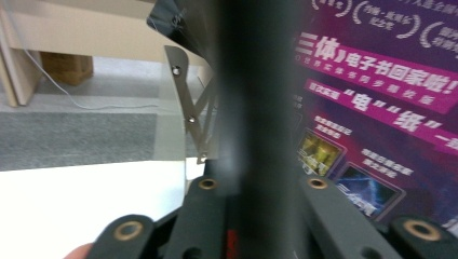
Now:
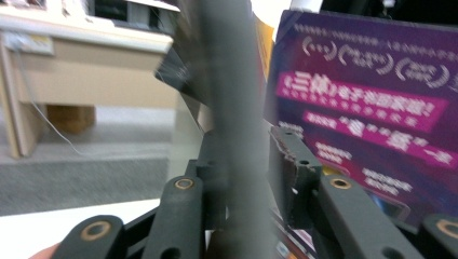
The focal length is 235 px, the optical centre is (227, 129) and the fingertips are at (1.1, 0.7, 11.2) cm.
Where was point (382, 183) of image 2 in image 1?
[380, 165]
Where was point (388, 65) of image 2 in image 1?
[412, 28]
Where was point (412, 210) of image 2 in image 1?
[406, 197]
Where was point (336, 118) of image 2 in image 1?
[340, 89]
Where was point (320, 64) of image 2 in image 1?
[329, 22]
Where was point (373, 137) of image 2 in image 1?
[378, 114]
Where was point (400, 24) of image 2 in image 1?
out of view
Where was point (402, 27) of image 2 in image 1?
out of view
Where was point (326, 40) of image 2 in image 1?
out of view
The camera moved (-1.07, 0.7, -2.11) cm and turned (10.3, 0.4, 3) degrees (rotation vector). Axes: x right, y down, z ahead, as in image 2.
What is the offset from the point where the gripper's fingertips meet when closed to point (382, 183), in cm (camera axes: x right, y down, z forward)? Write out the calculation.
Same point in image 1: (380, 165)
Lens distortion: small
Without the rotation = (380, 165) rotated by (-10.3, -0.4, -3) degrees = (387, 201)
Parallax in y = 201 - 183 = 18 px
Pixels from centre = 201 - 129 = 72 px
Depth = (focal length * move down - pixels from centre * move ahead) / parallax = (235 * 0.7 - 72 * (-2.11)) / 18 = (164.5 - (-151.92)) / 18 = 316.42 / 18 = 17.6 cm
Right of the camera ≈ 11.8 cm
Down from the camera ≈ 4.1 cm
Offset = (right, down, depth) - fingertips = (11.8, 4.1, 17.6) - (1.1, 0.7, 11.2) = (10.7, 3.4, 6.4) cm
Between the fingers? no
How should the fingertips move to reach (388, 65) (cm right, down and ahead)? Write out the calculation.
Same point in image 1: (412, 28)
Lens distortion: small
Without the rotation = (412, 28) rotated by (-10.3, -0.4, -3) degrees = (394, 67)
Parallax in x = 394 - 388 = 6 px, too small to triangulate
Depth by eye ≈ 17.5 cm
Right of the camera ≈ 12.1 cm
Down from the camera ≈ -4.9 cm
Offset = (right, down, depth) - fingertips = (12.1, -4.9, 17.5) - (1.1, 0.7, 11.2) = (11.0, -5.6, 6.3) cm
Between the fingers? no
